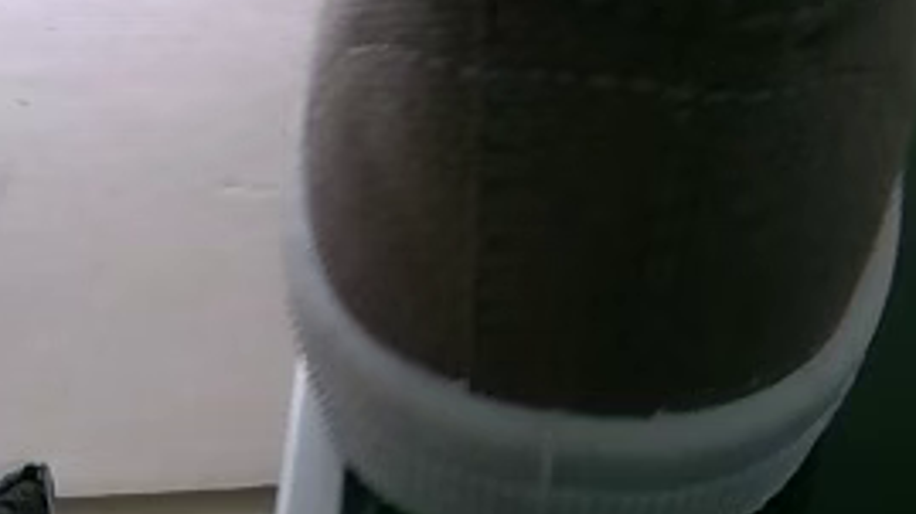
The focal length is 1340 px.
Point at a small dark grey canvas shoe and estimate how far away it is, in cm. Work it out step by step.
Location: (628, 25)
Endpoints: (323, 16), (910, 118)
Apparent size = √((910 - 323)² + (118 - 16)²) = 596 px
True size ≈ 3.9 cm
Distance from the camera = focal length · true size / apparent size = 1340 · 3.9 / 596 = 8.8 cm
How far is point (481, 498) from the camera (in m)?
0.103
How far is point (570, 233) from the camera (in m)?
0.088
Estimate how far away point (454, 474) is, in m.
0.103
